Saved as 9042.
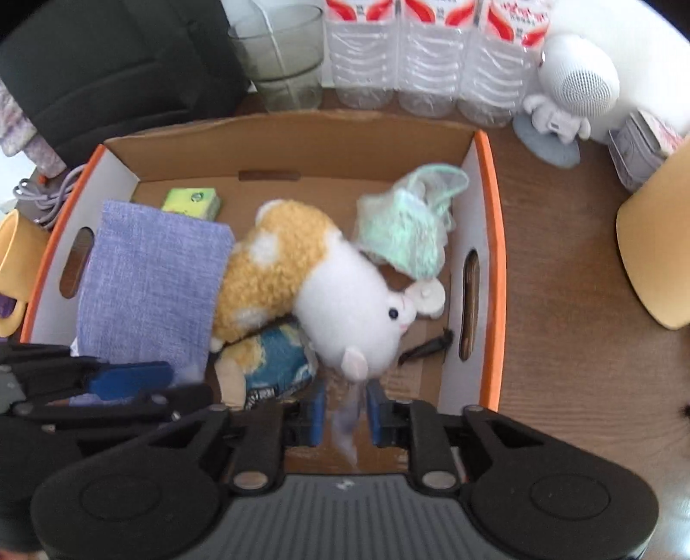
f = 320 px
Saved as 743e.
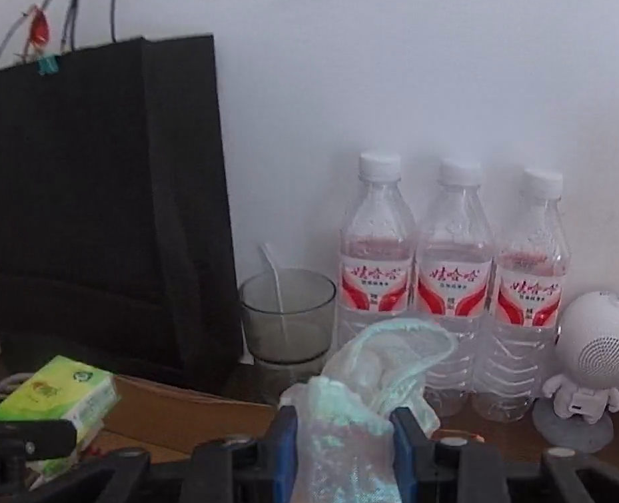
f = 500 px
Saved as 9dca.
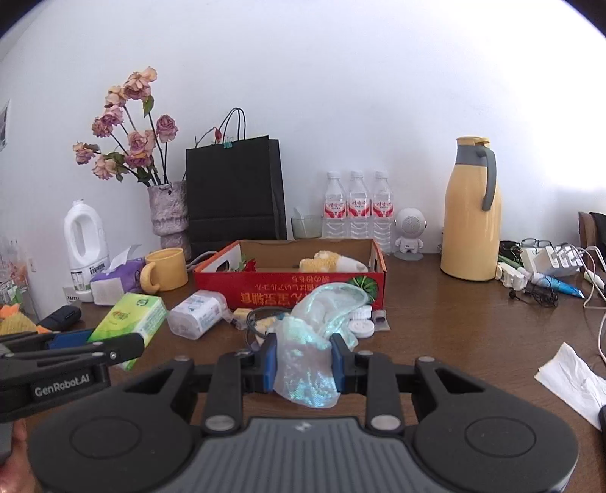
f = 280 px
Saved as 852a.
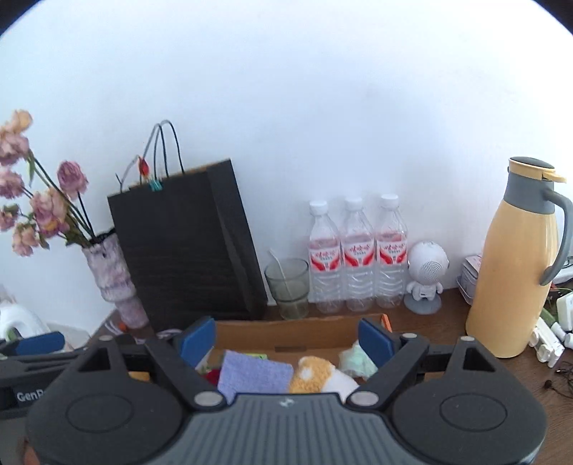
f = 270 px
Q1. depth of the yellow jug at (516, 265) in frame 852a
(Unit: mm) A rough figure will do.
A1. 273

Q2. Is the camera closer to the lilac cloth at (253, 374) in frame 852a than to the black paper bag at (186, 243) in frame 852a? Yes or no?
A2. Yes

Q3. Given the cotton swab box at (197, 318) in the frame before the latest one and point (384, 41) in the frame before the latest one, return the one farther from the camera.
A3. point (384, 41) in the frame before the latest one

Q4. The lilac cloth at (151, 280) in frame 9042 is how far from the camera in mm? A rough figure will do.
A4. 170

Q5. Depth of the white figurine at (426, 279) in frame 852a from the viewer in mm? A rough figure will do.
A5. 453

